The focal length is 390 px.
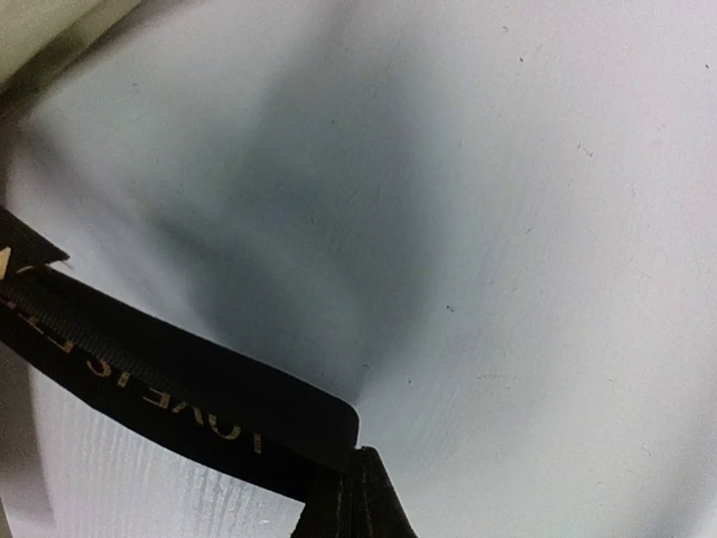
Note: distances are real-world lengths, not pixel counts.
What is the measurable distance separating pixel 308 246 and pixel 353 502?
0.07 m

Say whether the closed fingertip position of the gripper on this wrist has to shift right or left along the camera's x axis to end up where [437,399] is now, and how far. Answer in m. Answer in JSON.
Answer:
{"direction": "right", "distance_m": 0.025}

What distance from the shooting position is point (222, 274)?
10.3 cm

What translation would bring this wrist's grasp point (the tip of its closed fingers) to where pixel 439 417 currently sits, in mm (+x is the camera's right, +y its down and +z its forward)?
(26, -5, 20)

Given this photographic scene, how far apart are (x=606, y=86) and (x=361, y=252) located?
12.0 centimetres

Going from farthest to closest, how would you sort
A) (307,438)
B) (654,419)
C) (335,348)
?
(654,419) > (335,348) > (307,438)

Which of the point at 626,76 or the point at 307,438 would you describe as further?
the point at 626,76

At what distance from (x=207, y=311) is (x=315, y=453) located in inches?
1.93

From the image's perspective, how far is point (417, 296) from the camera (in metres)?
0.11

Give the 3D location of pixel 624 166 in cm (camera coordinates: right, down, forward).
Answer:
(10.6, -4.0, 12.0)

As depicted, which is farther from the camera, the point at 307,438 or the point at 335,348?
the point at 335,348

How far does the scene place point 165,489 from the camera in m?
0.10

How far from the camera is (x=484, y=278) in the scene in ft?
0.37

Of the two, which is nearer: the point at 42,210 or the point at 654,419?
the point at 42,210

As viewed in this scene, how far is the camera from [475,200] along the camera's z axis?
0.11m

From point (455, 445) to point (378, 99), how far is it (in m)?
0.11

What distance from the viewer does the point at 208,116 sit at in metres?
0.10

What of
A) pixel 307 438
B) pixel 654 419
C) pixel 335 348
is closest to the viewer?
pixel 307 438

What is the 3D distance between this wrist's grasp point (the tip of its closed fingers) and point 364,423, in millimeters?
17

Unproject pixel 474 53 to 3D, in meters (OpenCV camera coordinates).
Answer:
(0.041, -0.072, 0.110)

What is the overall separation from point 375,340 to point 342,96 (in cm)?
7.1

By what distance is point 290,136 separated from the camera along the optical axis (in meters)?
0.10

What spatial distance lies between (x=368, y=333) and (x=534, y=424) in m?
0.07

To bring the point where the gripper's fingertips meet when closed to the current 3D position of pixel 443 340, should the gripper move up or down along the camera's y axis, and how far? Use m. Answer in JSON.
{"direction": "up", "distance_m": 0.030}

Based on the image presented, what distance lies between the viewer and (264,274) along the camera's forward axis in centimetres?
10.5

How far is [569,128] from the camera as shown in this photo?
0.12 m

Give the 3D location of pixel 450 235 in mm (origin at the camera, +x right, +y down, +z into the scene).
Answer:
(30, -10, 111)
